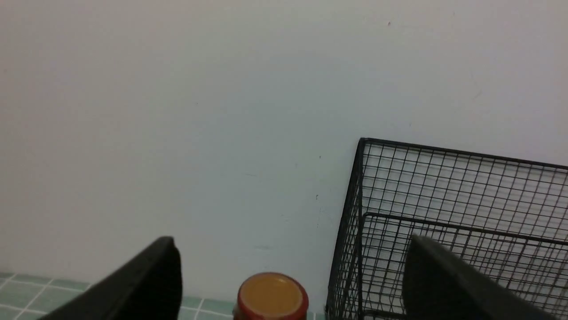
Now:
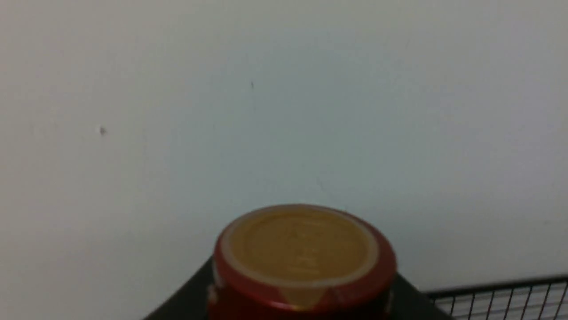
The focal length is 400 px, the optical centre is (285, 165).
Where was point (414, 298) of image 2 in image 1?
on the gripper
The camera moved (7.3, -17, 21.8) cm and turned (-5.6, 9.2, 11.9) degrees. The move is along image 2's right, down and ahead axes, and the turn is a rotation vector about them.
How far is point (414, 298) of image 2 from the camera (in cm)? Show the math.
Same point in image 1: it moves with the camera, so can't triangulate
Depth by eye ≈ 8.2 cm
